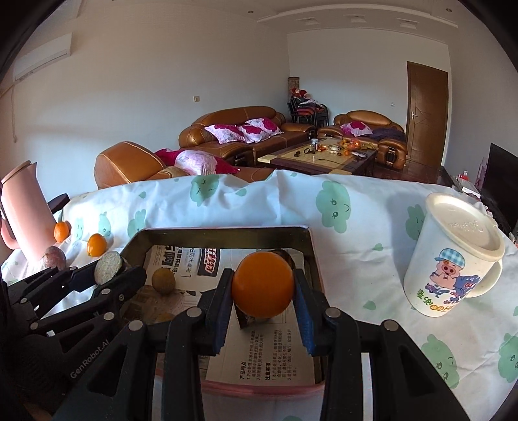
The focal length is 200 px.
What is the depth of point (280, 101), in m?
3.68
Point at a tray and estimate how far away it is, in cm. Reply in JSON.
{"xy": [226, 233], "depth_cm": 20.9}
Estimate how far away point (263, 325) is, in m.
0.15
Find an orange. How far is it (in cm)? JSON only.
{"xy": [263, 285], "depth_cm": 10.0}
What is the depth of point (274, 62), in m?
3.13
